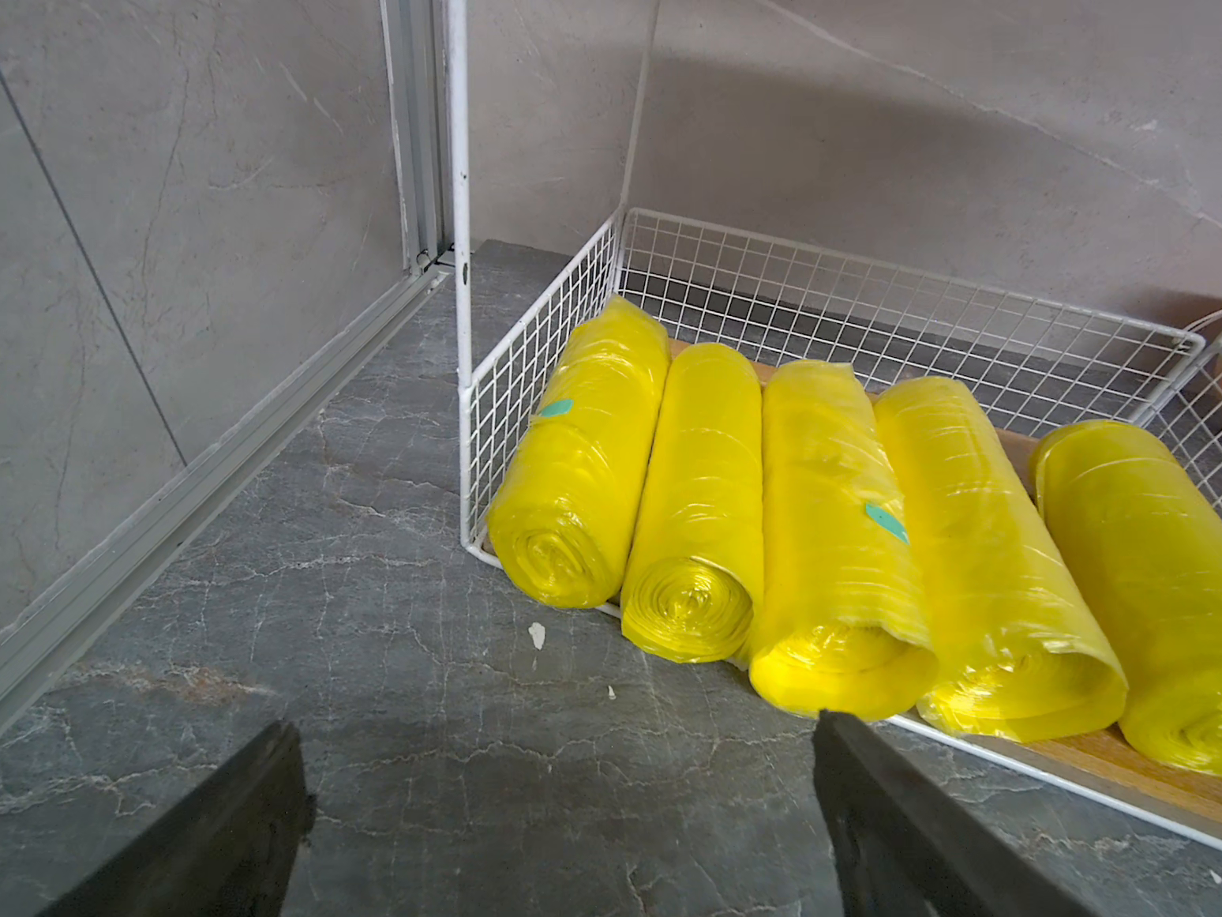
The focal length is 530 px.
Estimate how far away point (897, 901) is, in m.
0.079
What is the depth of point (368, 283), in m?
0.448
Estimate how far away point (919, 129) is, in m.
0.380
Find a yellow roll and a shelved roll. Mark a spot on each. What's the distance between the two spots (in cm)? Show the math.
Yellow roll: pixel (1028, 679), depth: about 16.8 cm
Shelved roll: pixel (571, 491), depth: about 17.6 cm
Gap in the image plane: about 15.6 cm
Depth gap = 17.6 - 16.8 = 0.8 cm
Total distance = sqrt(gap in the image plane^2 + depth gap^2) = sqrt(15.6^2 + 0.8^2) = 15.6 cm
